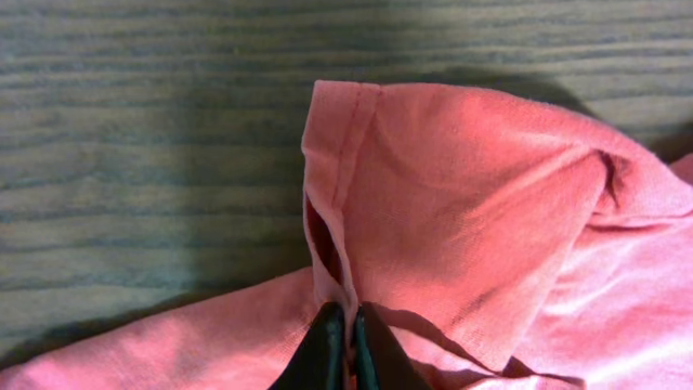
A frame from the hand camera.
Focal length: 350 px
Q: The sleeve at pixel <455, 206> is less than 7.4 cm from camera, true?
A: No.
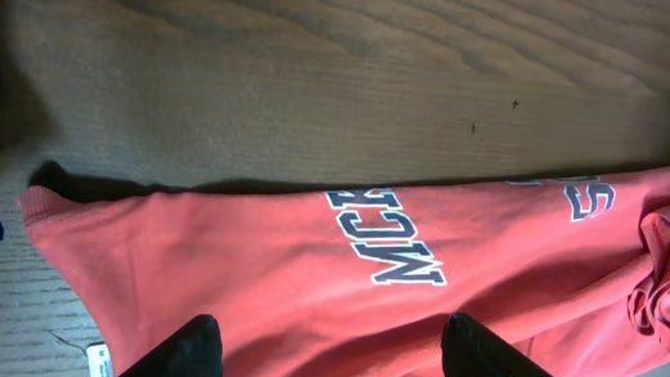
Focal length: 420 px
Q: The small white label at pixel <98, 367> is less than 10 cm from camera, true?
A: No.
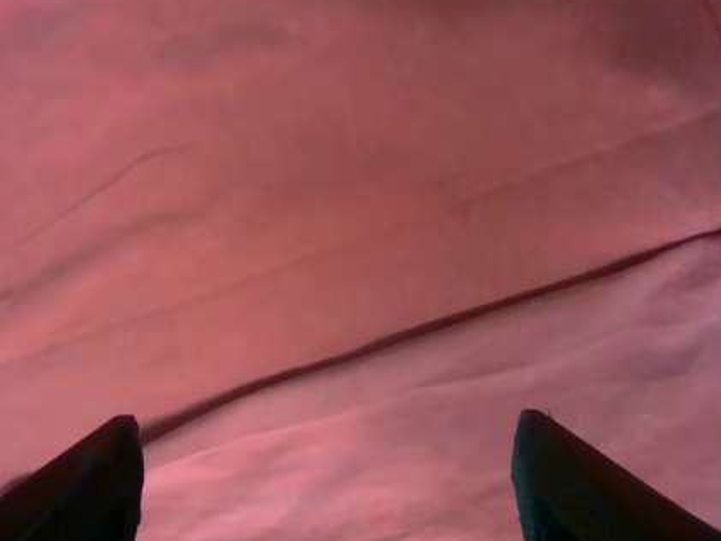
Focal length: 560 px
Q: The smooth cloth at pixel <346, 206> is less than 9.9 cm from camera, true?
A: No.
